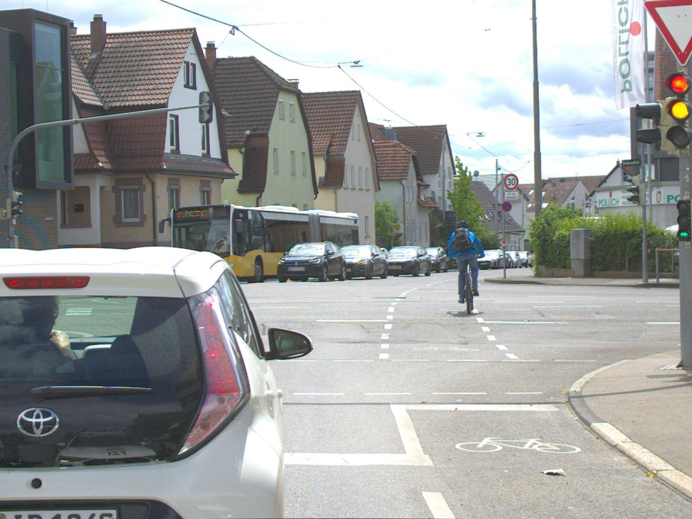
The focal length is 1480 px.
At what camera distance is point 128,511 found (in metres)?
4.77

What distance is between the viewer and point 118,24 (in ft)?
216

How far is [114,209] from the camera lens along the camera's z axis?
205 feet

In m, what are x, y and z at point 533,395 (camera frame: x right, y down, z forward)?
(1.83, 1.32, 14.48)

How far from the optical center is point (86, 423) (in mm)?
4829

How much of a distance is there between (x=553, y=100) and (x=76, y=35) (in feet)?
60.3

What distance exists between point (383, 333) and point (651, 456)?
13157 millimetres

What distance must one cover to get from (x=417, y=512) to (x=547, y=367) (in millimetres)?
9594

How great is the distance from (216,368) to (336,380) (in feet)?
35.3

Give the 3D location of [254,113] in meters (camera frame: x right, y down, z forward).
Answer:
(-4.75, -7.50, 76.58)

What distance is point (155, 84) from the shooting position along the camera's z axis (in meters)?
63.3

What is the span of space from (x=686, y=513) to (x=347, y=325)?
16.7 m

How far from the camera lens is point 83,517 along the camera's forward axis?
15.6 feet

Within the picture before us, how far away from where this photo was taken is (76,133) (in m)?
54.2

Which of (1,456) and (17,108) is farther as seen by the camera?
(17,108)

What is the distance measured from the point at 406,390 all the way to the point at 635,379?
2452 mm

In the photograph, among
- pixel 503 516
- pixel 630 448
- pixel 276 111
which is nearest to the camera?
pixel 503 516

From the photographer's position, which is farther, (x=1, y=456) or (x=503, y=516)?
(x=503, y=516)

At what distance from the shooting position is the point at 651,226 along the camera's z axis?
46.5 meters

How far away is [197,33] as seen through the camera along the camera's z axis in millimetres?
65396

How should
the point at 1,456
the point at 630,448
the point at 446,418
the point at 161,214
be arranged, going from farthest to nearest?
the point at 161,214, the point at 446,418, the point at 630,448, the point at 1,456

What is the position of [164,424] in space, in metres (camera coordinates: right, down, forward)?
(-0.59, 0.53, 4.83)

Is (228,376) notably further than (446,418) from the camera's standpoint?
No
